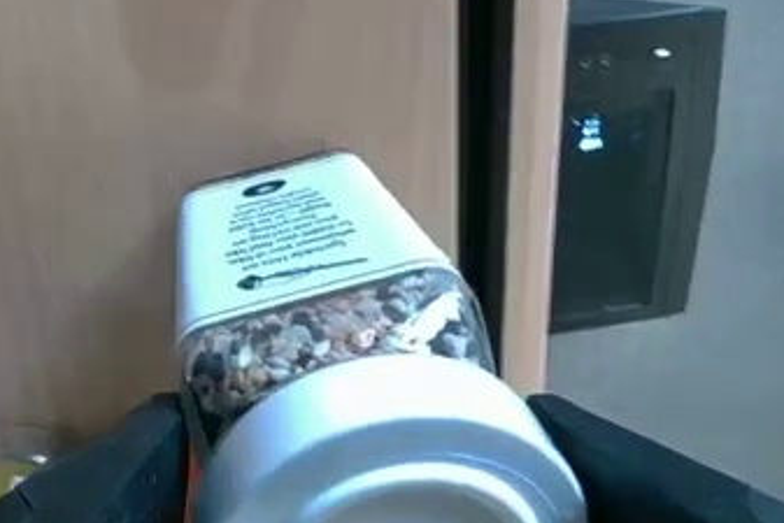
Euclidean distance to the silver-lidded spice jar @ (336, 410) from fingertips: 31 mm.
